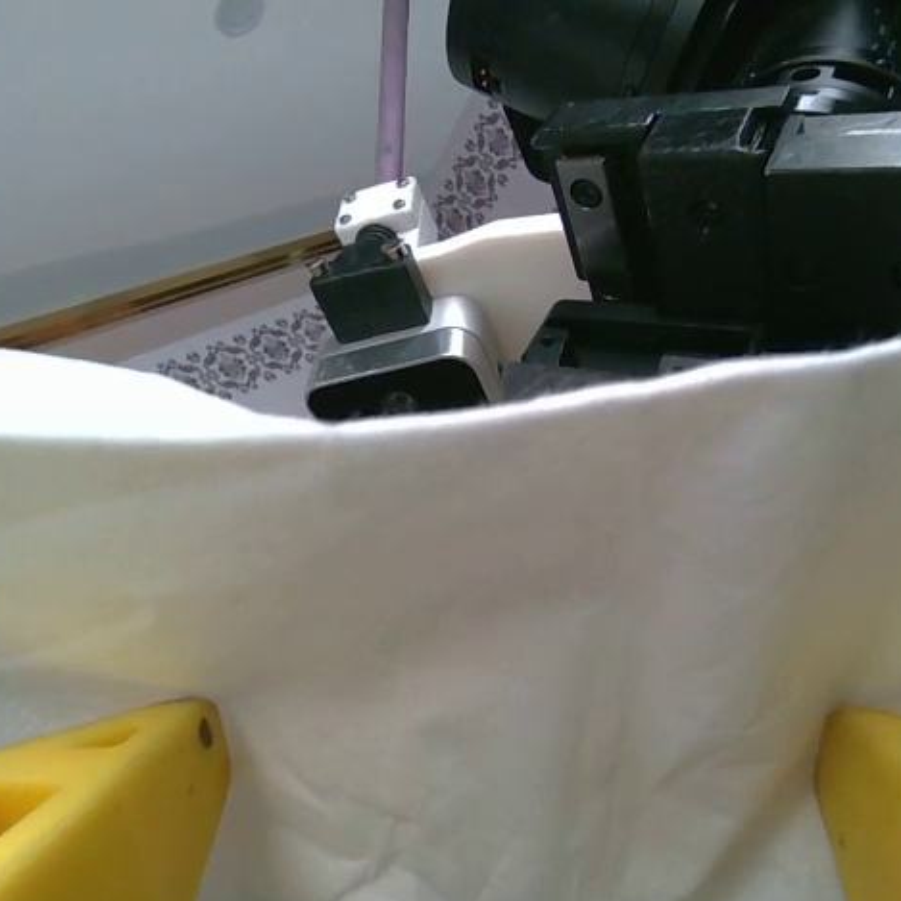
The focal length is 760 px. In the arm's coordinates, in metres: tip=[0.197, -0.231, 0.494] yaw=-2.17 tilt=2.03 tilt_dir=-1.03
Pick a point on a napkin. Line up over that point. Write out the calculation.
Napkin: at (529, 577)
Going straight down, the gripper lands at: (624, 871)
Offset right in the picture ≈ 0.013 m (measured parallel to the ground, though from here the point appears left of the landing spot)
Offset up in the picture ≈ -0.016 m (measured parallel to the ground, though from here the point appears above the landing spot)
Picture right, in the arm's axes = (cos(yaw), sin(yaw)) = (cos(-2.17), sin(-2.17)) = (-0.564, -0.826)
Picture up, in the arm's axes = (-sin(yaw), cos(yaw)) = (0.826, -0.564)
Move = offset right × picture right + offset up × picture up = 0.013 × (-0.564, -0.826) + (-0.016) × (0.826, -0.564) = (-0.021, -0.002) m
Target = tip + move = (0.197, -0.231) + (-0.021, -0.002) = (0.176, -0.233) m
Distance to move = √((-0.021)² + (-0.002)²) = 0.021 m
Lined up already (within 0.02 m)? 0.021 ≥ 0.02, so no
